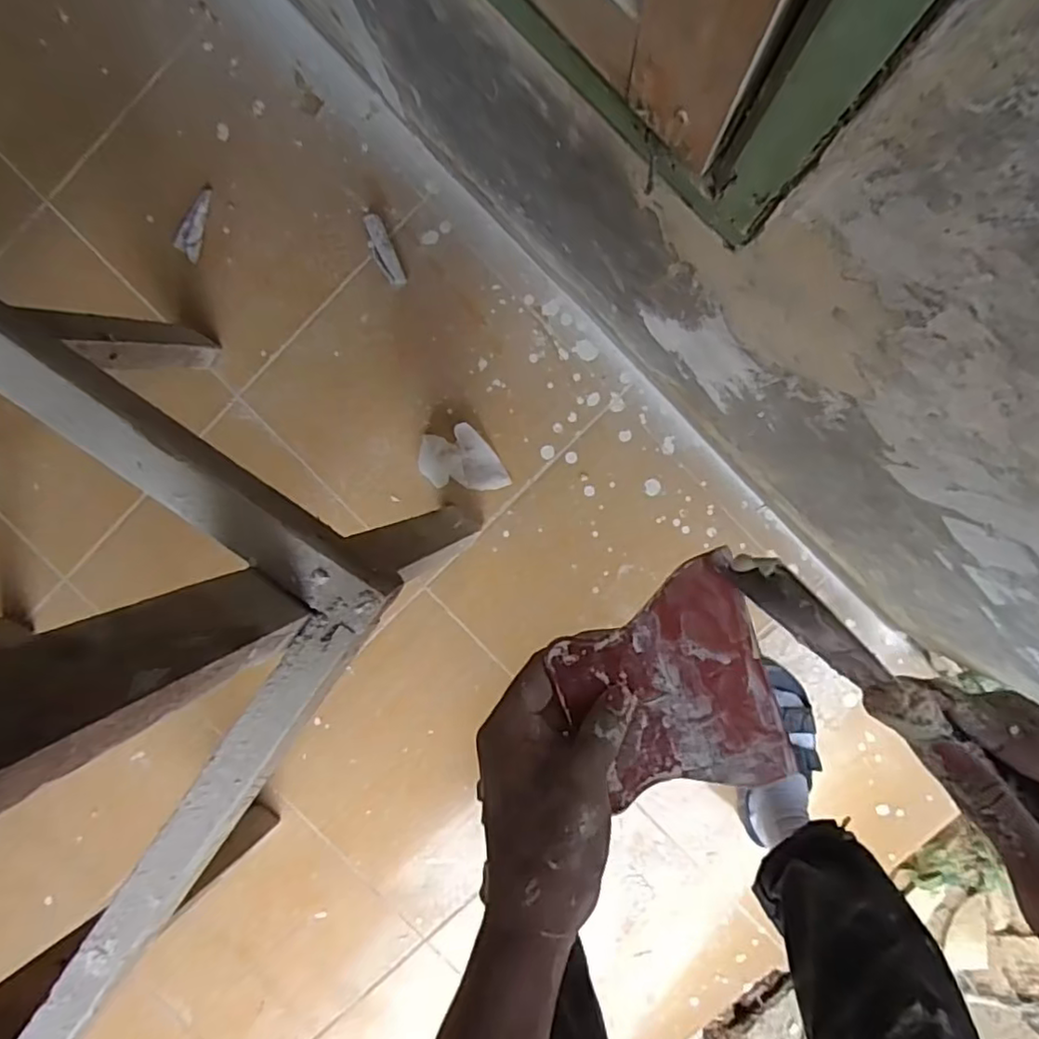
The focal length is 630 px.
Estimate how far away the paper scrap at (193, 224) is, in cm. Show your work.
Opposite edges: (207, 185), (190, 262)
Physical span ≈ 11.6 cm
Apparent span = √((207 - 190)² + (262 - 185)²) = 79 px
Depth = focal length × physical span / apparent span = 630 × 11.6 / 79 = 92.5 cm
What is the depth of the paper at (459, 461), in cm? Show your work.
Opposite edges: (418, 468), (505, 468)
Physical span ≈ 12.9 cm
Apparent span = 505 - 418 = 87 px
Depth = focal length × physical span / apparent span = 630 × 12.9 / 87 = 93.4 cm
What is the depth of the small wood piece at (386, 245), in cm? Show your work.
Opposite edges: (367, 212), (398, 287)
Physical span ≈ 11.7 cm
Apparent span = √((398 - 367)² + (287 - 212)²) = 81 px
Depth = focal length × physical span / apparent span = 630 × 11.7 / 81 = 91.0 cm
